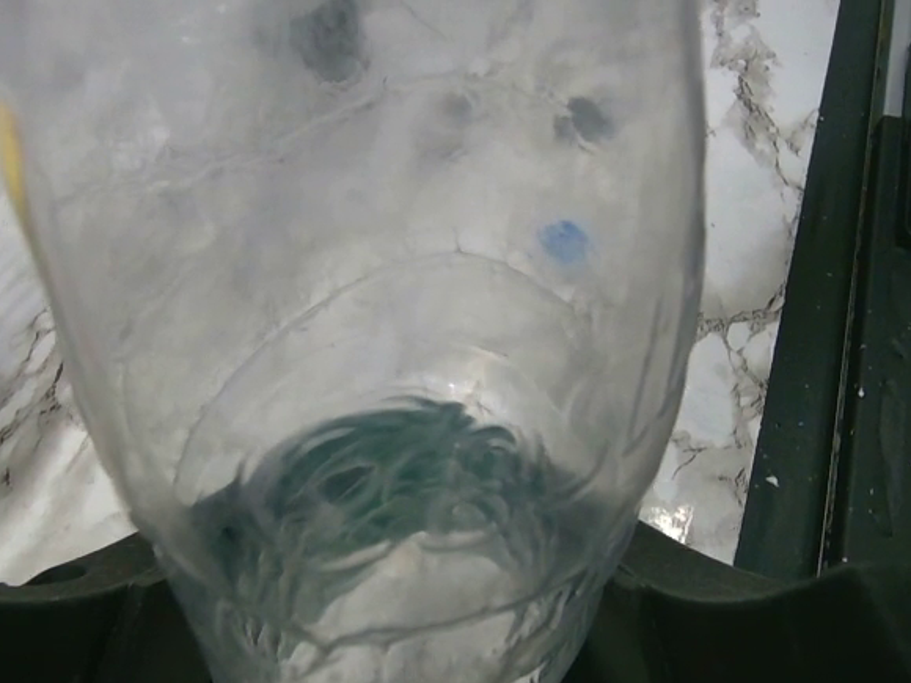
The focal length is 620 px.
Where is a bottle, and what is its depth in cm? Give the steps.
Location: (305, 272)
Opposite edges: (71, 375), (682, 375)
Span in pixels = 682 - 71 = 611 px
True span ≈ 27.9 cm
Depth = focal length * true span / span in pixels = 620 * 27.9 / 611 = 28.3 cm
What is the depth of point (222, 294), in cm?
29.7
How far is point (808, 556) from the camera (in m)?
0.25
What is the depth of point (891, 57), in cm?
39.8
